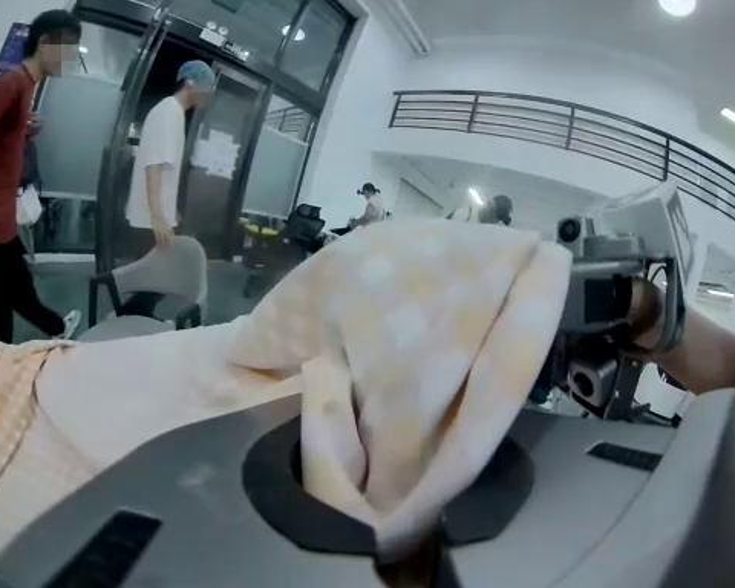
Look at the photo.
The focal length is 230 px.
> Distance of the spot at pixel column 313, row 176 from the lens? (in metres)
3.11
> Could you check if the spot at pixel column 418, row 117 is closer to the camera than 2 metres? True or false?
false
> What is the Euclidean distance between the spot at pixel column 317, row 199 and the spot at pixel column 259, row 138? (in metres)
1.22
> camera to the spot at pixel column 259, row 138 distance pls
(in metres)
2.52
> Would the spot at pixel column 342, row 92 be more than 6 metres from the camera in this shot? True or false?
false
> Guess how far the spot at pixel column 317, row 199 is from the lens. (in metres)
3.34
